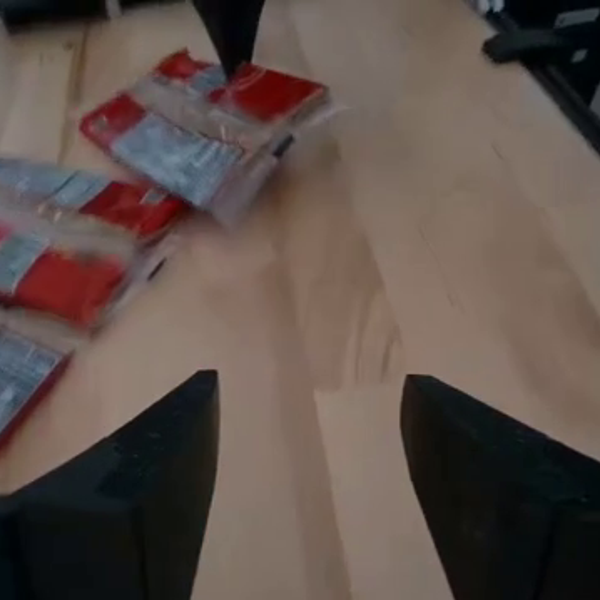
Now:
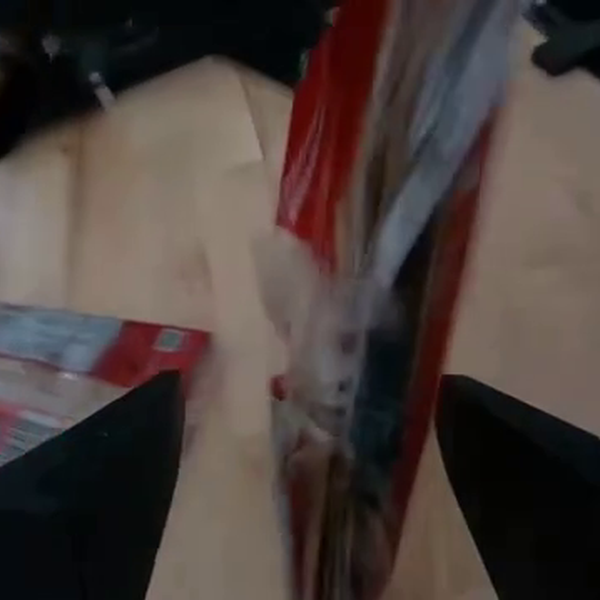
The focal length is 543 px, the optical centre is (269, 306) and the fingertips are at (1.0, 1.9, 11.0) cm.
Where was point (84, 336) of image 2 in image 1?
[75, 185]
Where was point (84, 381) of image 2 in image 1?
[74, 217]
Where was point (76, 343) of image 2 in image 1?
[67, 189]
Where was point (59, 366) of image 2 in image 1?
[51, 202]
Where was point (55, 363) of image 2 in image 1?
[48, 200]
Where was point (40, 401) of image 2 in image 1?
[33, 224]
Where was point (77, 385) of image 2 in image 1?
[67, 219]
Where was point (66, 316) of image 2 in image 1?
[58, 171]
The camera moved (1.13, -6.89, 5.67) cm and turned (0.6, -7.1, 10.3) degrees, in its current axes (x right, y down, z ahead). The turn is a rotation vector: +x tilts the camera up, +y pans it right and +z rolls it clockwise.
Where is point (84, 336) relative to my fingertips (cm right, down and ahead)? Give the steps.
In image 1: (75, 185)
Lens distortion: small
Without the rotation = (75, 185) rotated by (-0.6, 7.1, -10.3) degrees = (131, 225)
Disparity in y = 225 - 336 = -111 px
Pixels from centre = 225 - 306 = -81 px
Depth = (focal length * move down - pixels from centre * move ahead) / disparity = (543 * (-6.89) - (-81) * 5.67) / (-111) = (-3741.27 - (-459.27)) / (-111) = -3282 / (-111) = 29.6 cm
Right of the camera = (x - centre x) * depth / focal length = (84 - 269) * 29.6 / 543 = -10.1 cm
Down from the camera = (y - centre y) * depth / focal length = (336 - 306) * 29.6 / 543 = 1.6 cm
From the fingertips = (right, down, depth) - fingertips = (-10.1, 1.6, 29.6) - (1.0, 1.9, 11.0) = (-11.1, -0.3, 18.6) cm
Between the fingers? no
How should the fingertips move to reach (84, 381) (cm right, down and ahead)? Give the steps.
In image 1: (74, 217)
Lens distortion: small
Without the rotation = (74, 217) rotated by (-0.6, 7.1, -10.3) degrees = (135, 255)
Disparity in y = 255 - 381 = -126 px
Pixels from centre = 255 - 306 = -51 px
Depth = (focal length * move down - pixels from centre * move ahead) / disparity = (543 * (-6.89) - (-51) * 5.67) / (-126) = (-3741.27 - (-289.17)) / (-126) = -3452.1 / (-126) = 27.4 cm
Right of the camera = (x - centre x) * depth / focal length = (84 - 269) * 27.4 / 543 = -9.3 cm
Down from the camera = (y - centre y) * depth / focal length = (381 - 306) * 27.4 / 543 = 3.8 cm
From the fingertips = (right, down, depth) - fingertips = (-9.3, 3.8, 27.4) - (1.0, 1.9, 11.0) = (-10.3, 1.9, 16.4) cm
Between the fingers? no
